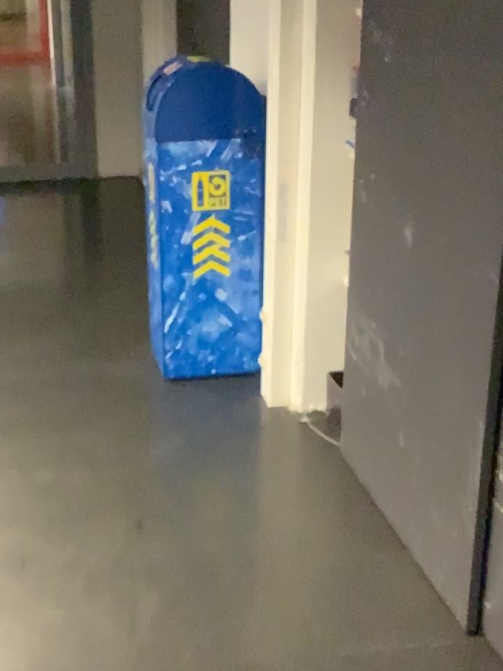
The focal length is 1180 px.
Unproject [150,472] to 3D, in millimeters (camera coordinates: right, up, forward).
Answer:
(-301, -408, 3501)

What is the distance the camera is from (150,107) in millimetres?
3972

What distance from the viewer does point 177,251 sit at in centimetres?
411

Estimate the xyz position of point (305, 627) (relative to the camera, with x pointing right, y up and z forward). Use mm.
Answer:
(125, -672, 2702)

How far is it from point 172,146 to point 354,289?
0.96 meters

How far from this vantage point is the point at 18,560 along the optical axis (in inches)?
117

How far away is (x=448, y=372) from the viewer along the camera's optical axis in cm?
274

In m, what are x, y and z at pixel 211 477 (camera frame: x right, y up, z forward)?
(-0.12, -0.42, 3.47)

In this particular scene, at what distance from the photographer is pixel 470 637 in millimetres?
2653

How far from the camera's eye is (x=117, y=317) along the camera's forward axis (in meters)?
4.86

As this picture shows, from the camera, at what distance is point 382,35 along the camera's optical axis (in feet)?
9.87

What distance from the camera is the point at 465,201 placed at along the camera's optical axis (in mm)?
2587

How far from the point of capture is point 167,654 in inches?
102
